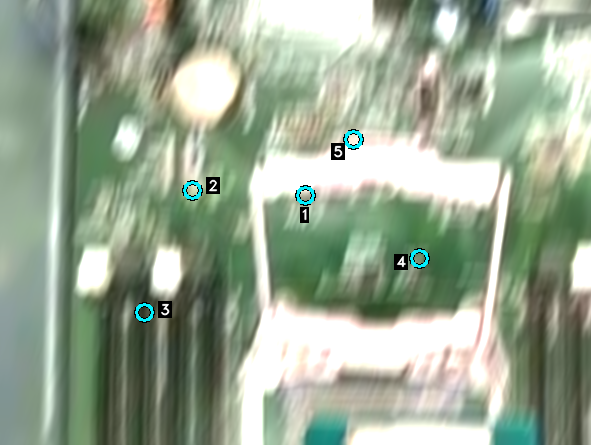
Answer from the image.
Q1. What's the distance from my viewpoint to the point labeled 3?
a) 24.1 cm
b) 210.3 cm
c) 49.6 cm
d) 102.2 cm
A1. a

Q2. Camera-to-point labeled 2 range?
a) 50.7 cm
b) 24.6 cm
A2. b

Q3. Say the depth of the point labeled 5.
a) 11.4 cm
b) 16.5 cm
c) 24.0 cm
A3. c

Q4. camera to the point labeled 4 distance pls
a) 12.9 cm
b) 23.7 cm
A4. b

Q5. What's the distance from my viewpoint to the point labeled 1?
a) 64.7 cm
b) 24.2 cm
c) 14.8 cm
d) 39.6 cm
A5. b

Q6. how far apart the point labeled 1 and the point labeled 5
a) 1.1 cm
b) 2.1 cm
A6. b

